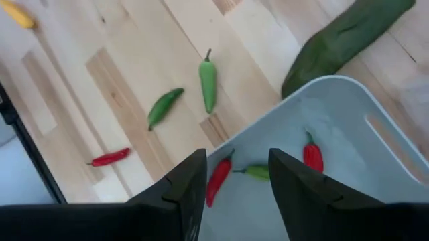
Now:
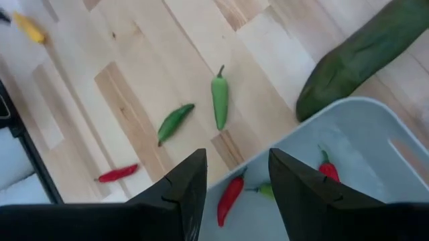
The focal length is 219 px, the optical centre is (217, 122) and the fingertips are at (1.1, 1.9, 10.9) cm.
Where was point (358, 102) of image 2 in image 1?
[335, 80]
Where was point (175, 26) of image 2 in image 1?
[163, 10]
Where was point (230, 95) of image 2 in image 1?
[218, 79]
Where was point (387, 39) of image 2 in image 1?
[370, 21]
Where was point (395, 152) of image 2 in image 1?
[372, 131]
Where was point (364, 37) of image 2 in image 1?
[348, 18]
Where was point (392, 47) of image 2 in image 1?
[374, 28]
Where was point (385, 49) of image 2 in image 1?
[367, 30]
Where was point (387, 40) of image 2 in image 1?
[370, 21]
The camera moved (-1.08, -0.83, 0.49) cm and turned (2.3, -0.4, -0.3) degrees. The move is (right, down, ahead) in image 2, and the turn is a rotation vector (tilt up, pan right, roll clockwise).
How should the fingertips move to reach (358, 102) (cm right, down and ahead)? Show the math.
In image 1: (335, 80)
Lens distortion: small
With the camera's turn undone = (335, 80) rotated by (-2.3, 0.4, 0.3) degrees = (336, 90)
Disparity in x = 336 - 358 = -22 px
Pixels from centre = 336 - 217 = 119 px
Depth = (focal length × move right - pixels from centre × move ahead) / disparity = (219 × (-1.08) - 119 × 0.49) / (-22) = (-236.52 - 58.31) / (-22) = -294.83 / (-22) = 13.4 cm
Right of the camera ≈ 8.8 cm
Down from the camera ≈ -1.2 cm
From the fingertips = (right, down, depth) - fingertips = (8.8, -1.2, 13.4) - (1.1, 1.9, 10.9) = (7.7, -3.1, 2.5) cm
Between the fingers? no
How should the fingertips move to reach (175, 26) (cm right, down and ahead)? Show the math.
In image 1: (163, 10)
Lens distortion: small
With the camera's turn undone = (163, 10) rotated by (-2.3, 0.4, 0.3) degrees = (166, 21)
Disparity in x = 166 - 175 = -9 px, too small to triangulate
Depth ≈ 24.6 cm
Right of the camera = (x - centre x) × depth / focal length = (175 - 217) × 24.6 / 219 = -4.7 cm
Down from the camera = (y - centre y) × depth / focal length = (26 - 122) × 24.6 / 219 = -10.8 cm
From the fingertips = (right, down, depth) - fingertips = (-4.7, -10.8, 24.6) - (1.1, 1.9, 10.9) = (-5.8, -12.7, 13.7) cm
Between the fingers? no
